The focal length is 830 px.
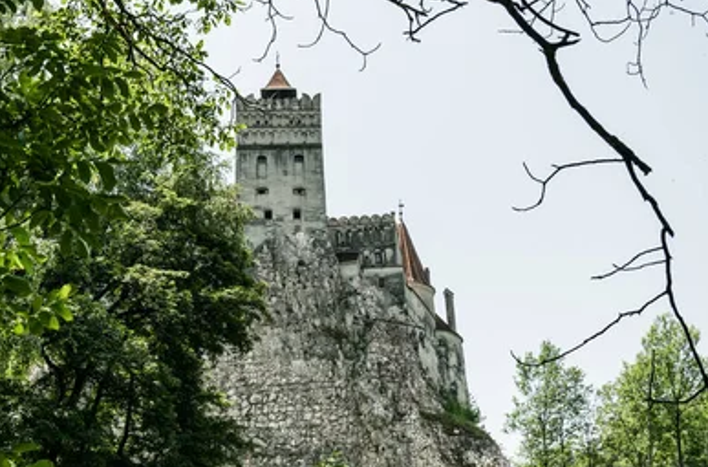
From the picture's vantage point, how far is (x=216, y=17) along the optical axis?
8499 millimetres

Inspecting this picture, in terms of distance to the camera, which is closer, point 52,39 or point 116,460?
point 52,39

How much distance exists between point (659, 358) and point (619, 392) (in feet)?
21.9

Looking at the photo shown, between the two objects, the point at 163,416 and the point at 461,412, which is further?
the point at 461,412

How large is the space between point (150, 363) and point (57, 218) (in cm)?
1323

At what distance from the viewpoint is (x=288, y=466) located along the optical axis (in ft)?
119

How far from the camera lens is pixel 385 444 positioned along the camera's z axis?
3817 centimetres

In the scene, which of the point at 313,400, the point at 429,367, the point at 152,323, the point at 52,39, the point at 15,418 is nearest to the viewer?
the point at 52,39

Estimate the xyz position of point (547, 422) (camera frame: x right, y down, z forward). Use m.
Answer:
(10.32, 10.02, 44.97)

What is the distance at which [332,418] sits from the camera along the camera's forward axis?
125 feet

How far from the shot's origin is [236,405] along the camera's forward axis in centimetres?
3885

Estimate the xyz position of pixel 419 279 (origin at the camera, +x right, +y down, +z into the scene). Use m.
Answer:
(3.91, 2.71, 49.74)

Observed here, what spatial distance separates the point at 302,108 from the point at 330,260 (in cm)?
894

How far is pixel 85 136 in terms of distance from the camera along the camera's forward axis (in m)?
4.97

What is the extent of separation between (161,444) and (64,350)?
2.89 metres

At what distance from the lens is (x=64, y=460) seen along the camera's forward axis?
1520cm

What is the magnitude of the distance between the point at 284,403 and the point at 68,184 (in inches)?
1411

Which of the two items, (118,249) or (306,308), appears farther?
(306,308)

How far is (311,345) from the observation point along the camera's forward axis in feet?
133

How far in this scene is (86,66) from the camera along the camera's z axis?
423cm

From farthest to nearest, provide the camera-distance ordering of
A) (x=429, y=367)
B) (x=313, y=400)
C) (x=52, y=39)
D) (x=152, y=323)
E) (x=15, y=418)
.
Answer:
(x=429, y=367), (x=313, y=400), (x=152, y=323), (x=15, y=418), (x=52, y=39)

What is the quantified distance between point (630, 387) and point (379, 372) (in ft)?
39.6

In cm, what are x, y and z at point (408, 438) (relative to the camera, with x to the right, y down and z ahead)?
(252, 943, 3882)
